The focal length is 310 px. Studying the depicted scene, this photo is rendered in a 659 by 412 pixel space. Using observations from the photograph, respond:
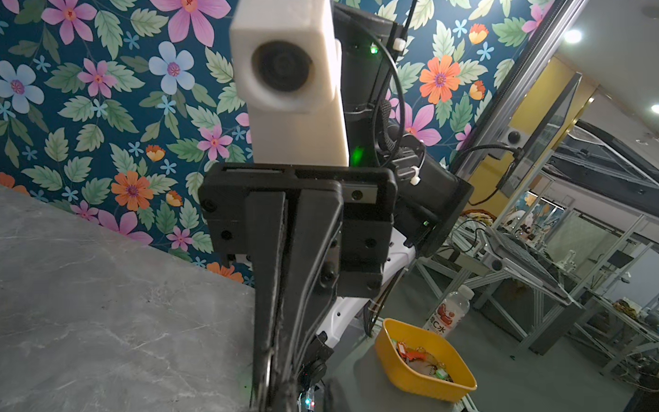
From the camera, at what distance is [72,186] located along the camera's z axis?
66.4 cm

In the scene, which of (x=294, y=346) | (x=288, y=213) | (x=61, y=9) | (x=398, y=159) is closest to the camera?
(x=294, y=346)

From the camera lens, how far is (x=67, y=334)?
0.414 metres

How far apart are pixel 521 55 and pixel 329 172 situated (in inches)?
27.91

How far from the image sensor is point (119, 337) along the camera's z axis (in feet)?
1.483

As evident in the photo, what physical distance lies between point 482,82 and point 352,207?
0.655 meters

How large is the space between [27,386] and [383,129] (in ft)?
1.591

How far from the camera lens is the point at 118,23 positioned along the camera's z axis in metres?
0.582

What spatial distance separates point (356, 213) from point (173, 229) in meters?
0.676

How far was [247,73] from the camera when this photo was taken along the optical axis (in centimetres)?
11.6

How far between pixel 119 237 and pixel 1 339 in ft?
0.925

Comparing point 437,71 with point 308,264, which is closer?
point 308,264

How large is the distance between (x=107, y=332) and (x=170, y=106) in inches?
16.56

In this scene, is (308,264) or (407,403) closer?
(308,264)

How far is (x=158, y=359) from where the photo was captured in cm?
45.6

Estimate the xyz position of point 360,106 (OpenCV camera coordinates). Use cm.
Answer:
(2.2, -6.9, 23.7)

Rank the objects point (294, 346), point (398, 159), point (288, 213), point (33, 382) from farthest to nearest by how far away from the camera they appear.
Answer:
1. point (33, 382)
2. point (398, 159)
3. point (288, 213)
4. point (294, 346)

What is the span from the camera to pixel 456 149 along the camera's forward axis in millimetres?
741

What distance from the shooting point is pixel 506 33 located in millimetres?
670

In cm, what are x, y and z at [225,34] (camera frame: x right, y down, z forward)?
(-20.6, -31.1, 61.1)

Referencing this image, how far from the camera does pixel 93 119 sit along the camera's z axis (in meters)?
0.628

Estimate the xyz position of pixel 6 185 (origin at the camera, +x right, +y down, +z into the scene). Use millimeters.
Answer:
(-705, -42, 642)
